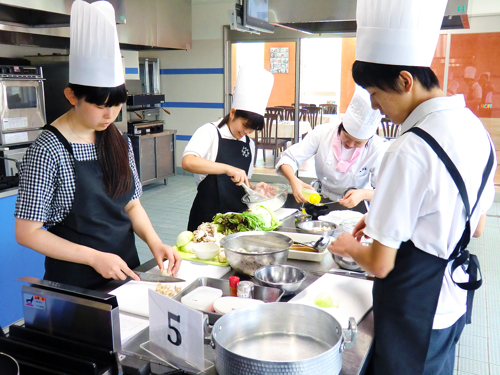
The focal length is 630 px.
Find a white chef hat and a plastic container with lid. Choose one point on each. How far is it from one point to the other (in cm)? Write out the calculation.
White chef hat: at (361, 116), depth ≈ 275.7 cm
Plastic container with lid: at (233, 304), depth ≈ 174.1 cm
Difference in the image plane ≈ 83.0 cm
Depth difference = 275.7 − 174.1 = 101.6 cm
Total distance = √(difference in the image plane² + depth difference²) = √(83.0² + 101.6²) = 131.2 cm
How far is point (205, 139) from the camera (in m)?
2.876
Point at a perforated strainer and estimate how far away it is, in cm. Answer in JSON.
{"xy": [255, 250], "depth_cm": 210.8}
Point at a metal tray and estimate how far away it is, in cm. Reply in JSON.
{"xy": [225, 292], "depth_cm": 189.1}
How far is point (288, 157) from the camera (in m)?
3.224
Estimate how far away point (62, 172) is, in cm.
194.8
